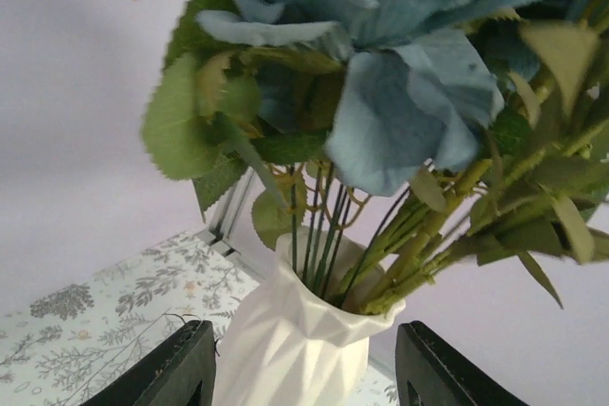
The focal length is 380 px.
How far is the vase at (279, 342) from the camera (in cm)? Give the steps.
Real size ≈ 7.4 cm
Edge pixels: (234, 316), (356, 386)
Size in pixels = √((356 - 234)² + (386 - 316)²) = 141 px
Depth = focal length × real size / size in pixels = 380 × 7.4 / 141 = 19.9 cm
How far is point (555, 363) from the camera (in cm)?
46.2
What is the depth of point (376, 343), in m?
0.520
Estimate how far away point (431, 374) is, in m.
0.071
